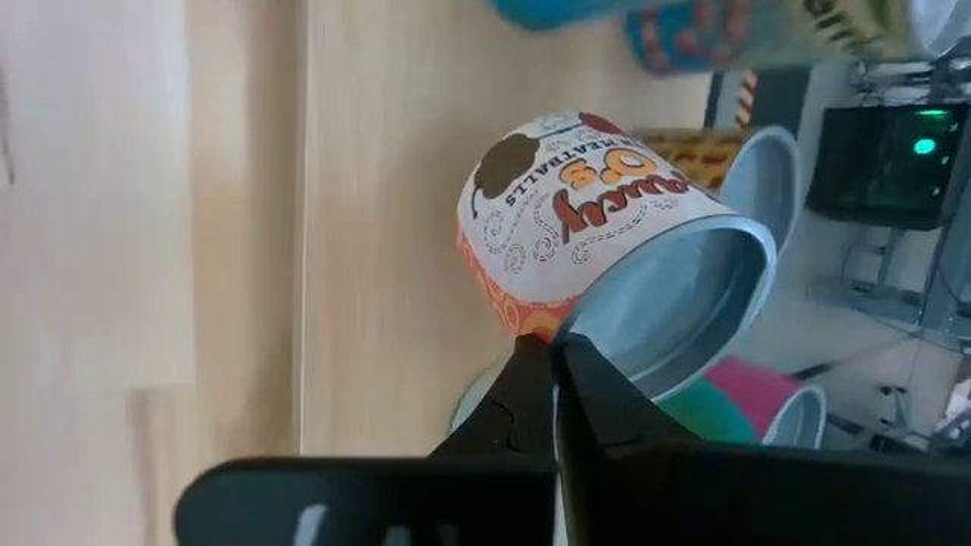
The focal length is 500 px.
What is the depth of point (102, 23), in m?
0.14
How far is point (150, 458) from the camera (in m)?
0.18
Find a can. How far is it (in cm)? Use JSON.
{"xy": [612, 255], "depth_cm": 9.8}
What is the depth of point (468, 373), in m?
0.20
